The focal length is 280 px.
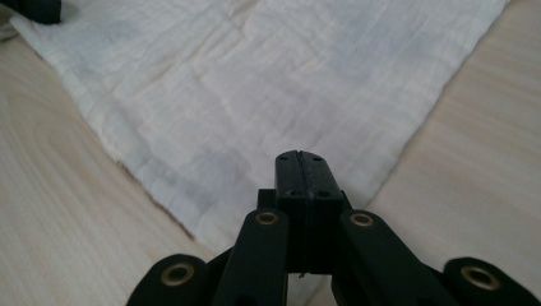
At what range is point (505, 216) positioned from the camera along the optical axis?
12.4cm

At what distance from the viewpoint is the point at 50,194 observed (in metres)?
0.150

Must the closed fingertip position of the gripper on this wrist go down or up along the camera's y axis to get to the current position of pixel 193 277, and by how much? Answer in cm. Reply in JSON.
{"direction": "down", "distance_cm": 1.8}

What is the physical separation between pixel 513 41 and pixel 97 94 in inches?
10.54

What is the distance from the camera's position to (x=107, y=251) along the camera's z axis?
5.21 inches

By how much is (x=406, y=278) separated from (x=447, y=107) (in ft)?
0.449

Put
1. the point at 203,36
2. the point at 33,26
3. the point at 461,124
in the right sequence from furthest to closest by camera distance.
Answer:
the point at 33,26
the point at 203,36
the point at 461,124

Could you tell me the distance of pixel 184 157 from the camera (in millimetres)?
153

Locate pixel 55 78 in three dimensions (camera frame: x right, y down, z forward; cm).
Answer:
(-15.0, -5.2, 19.2)

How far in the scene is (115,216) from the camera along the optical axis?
0.141 m

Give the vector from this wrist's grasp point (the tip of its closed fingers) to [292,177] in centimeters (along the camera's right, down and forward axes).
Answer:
(-0.2, 0.1, -2.8)

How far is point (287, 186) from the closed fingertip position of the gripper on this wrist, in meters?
0.034

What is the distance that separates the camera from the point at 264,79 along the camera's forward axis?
0.175m

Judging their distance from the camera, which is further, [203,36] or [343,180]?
[203,36]

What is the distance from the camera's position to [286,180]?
83 mm

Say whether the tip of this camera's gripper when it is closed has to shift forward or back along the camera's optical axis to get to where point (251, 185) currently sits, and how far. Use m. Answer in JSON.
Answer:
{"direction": "forward", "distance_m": 0.029}

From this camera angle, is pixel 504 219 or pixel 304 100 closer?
pixel 504 219

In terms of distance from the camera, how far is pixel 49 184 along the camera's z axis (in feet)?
0.502

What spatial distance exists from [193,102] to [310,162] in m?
0.104

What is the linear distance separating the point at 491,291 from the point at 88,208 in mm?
164

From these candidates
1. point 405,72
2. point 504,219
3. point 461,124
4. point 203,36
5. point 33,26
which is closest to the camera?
point 504,219

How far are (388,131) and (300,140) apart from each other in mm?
48

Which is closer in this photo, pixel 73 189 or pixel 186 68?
pixel 73 189

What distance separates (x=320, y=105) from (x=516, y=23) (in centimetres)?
14.3

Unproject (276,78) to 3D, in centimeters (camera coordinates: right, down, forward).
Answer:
(0.4, -4.7, 17.4)

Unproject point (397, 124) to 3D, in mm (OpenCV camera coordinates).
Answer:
(70, -16, 151)

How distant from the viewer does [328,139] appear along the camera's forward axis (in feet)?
0.493
